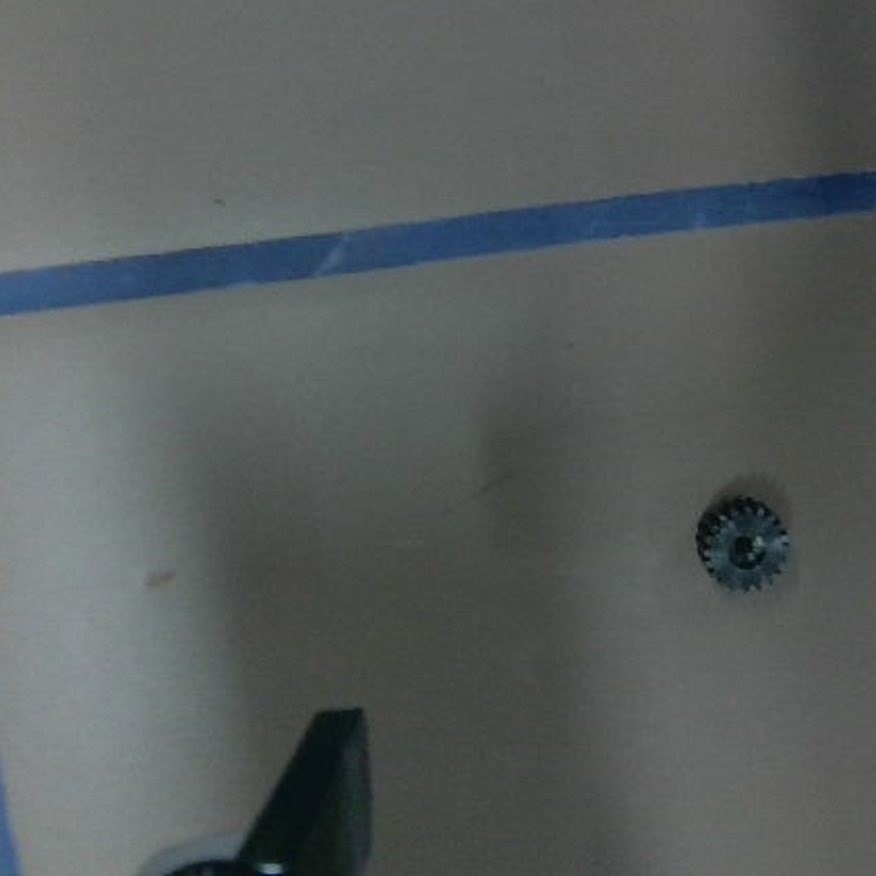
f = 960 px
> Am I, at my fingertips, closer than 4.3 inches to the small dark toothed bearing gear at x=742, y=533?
yes
